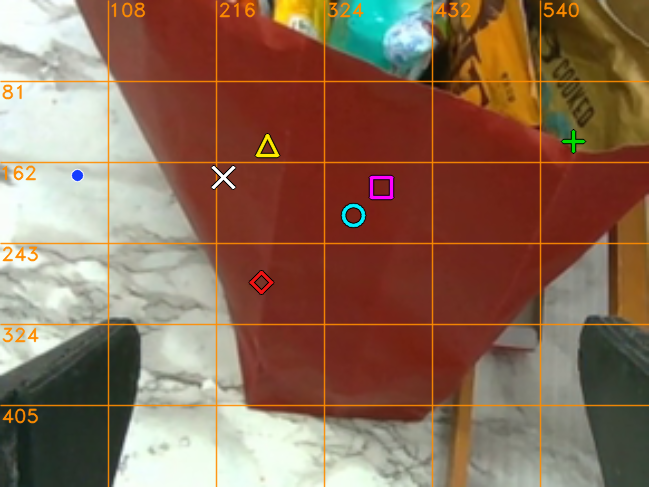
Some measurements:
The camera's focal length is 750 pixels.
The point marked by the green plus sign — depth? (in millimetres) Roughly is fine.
359 mm

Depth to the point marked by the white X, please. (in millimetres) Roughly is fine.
352 mm

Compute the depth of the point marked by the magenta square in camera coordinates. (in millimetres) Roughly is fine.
313 mm

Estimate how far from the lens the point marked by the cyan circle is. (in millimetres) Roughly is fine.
330 mm

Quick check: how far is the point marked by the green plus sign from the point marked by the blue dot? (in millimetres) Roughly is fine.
332 mm

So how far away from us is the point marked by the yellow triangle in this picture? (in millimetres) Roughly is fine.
322 mm

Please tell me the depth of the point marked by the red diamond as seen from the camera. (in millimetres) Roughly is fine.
380 mm

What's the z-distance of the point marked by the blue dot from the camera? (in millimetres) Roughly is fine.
523 mm

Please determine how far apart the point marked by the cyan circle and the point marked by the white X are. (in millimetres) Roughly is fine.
65 mm

